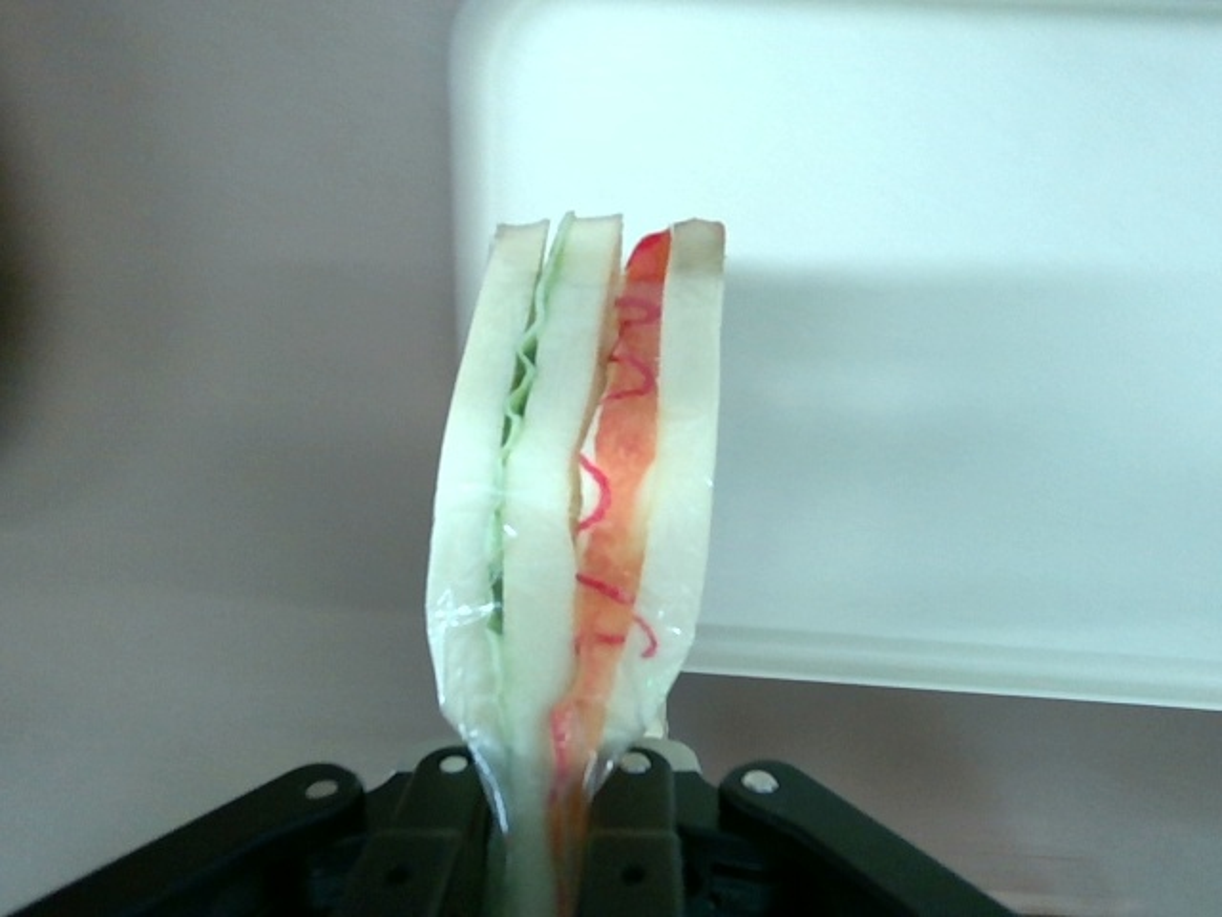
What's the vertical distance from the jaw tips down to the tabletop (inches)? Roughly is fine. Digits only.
6
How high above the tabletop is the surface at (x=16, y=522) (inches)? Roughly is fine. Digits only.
0
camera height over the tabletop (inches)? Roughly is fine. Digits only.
11
